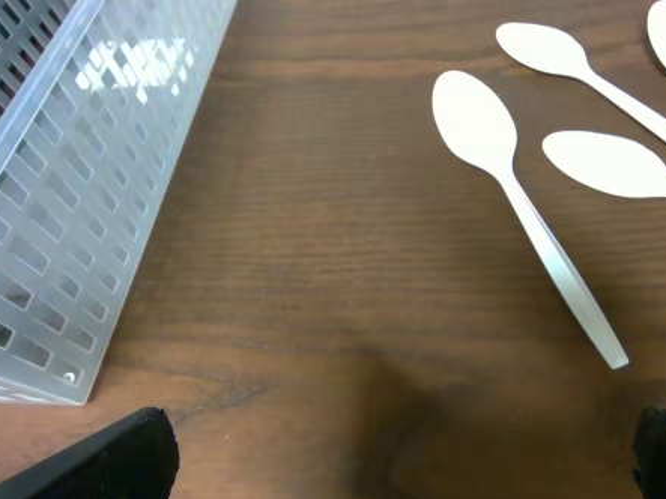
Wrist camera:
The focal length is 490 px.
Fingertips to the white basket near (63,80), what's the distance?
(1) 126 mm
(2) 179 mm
(2) 179 mm
